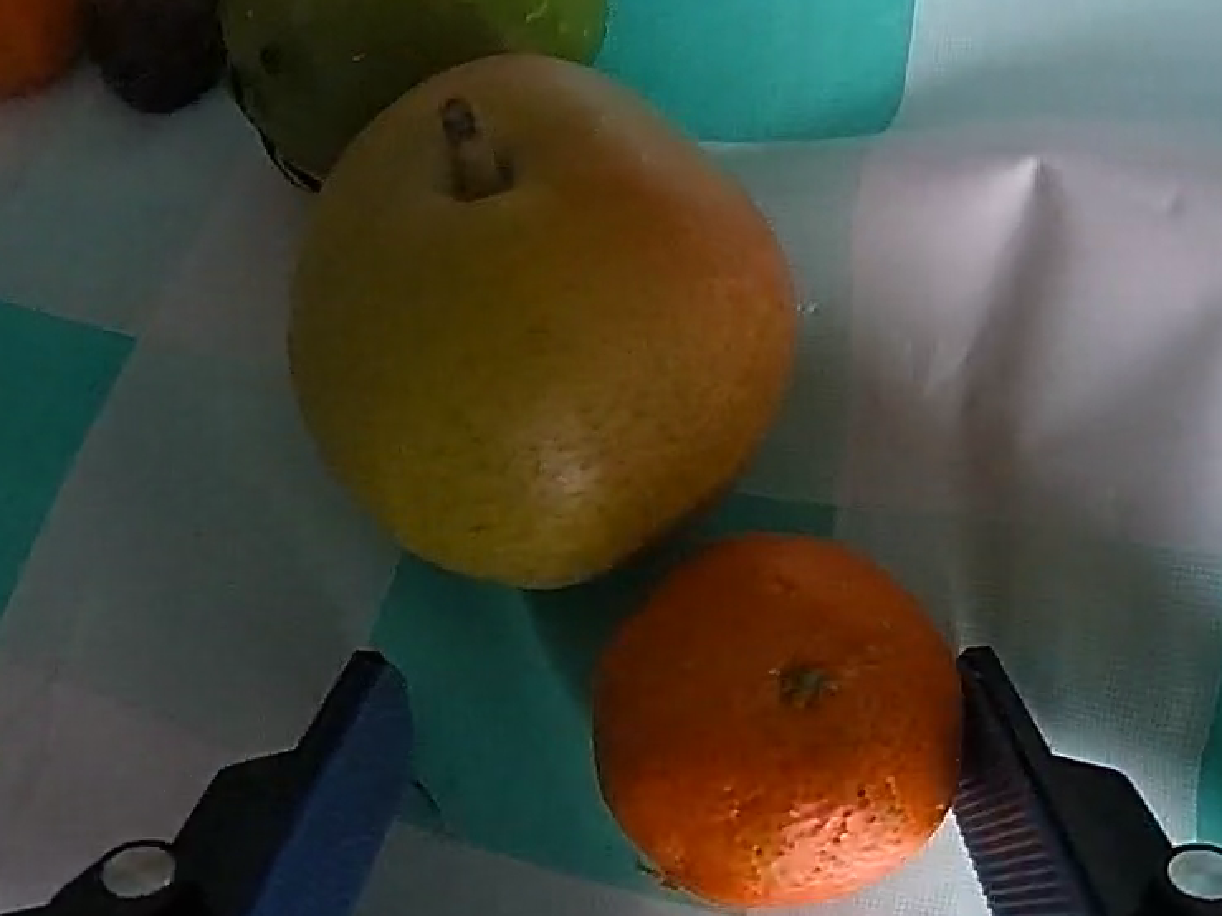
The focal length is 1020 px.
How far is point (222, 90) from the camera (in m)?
0.178
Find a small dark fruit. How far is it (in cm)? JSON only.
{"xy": [149, 27], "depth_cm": 16.4}
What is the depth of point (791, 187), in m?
0.138
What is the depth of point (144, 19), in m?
0.164
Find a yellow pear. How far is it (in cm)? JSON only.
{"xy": [544, 311], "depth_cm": 9.3}
